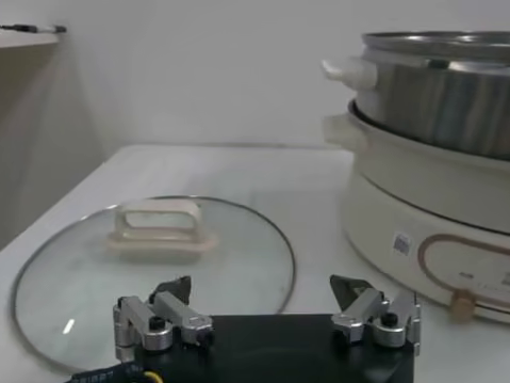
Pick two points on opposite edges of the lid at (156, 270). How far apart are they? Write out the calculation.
True size ≈ 28.3 cm
Opposite edges: (13, 316), (280, 232)
Apparent size = √((280 - 13)² + (316 - 232)²) = 280 px
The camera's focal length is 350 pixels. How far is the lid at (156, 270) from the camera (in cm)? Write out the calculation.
Distance = focal length × true size / apparent size = 350 × 28.3 / 280 = 35.4 cm
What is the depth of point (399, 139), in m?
0.286
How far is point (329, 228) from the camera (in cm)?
44.3
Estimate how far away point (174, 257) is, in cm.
38.5
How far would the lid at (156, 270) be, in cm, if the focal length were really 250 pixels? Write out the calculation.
Distance = focal length × true size / apparent size = 250 × 28.3 / 280 = 25.3 cm
